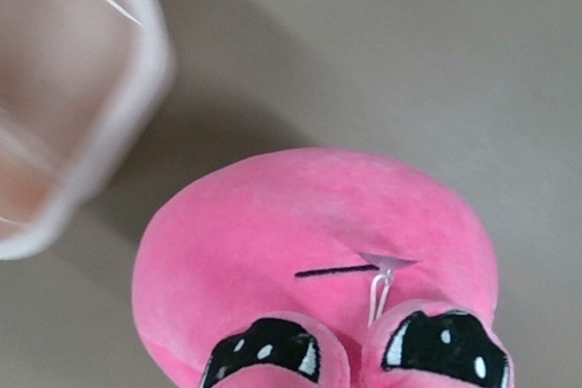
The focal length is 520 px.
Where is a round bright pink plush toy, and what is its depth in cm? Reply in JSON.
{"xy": [314, 285], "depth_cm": 21.4}
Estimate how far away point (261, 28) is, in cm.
45.6
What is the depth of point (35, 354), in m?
0.549
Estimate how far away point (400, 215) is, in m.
0.247
